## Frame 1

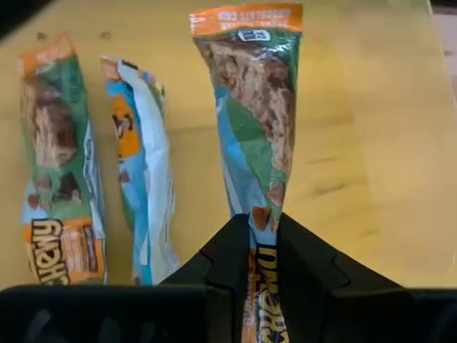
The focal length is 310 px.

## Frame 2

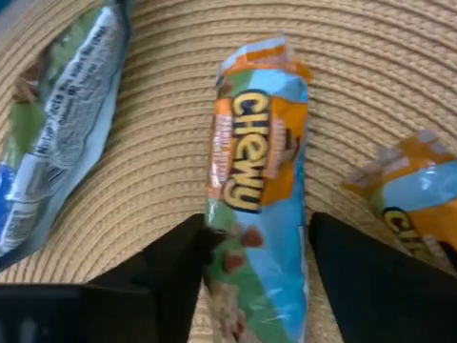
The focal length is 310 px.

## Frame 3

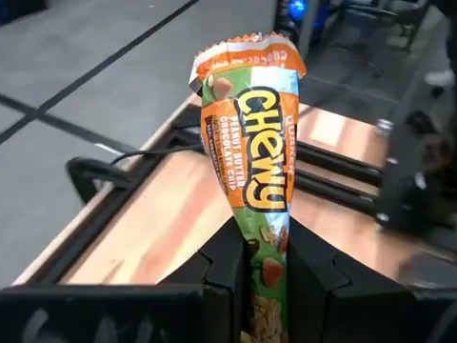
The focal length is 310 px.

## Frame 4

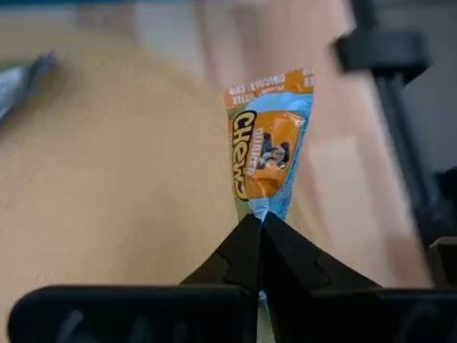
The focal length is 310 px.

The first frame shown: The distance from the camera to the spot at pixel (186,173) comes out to 183 mm.
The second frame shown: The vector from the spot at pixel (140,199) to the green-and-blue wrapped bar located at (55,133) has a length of 41 mm.
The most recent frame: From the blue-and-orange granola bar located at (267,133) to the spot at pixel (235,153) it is 14 mm.
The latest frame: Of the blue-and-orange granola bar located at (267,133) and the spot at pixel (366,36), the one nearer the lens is the blue-and-orange granola bar located at (267,133).
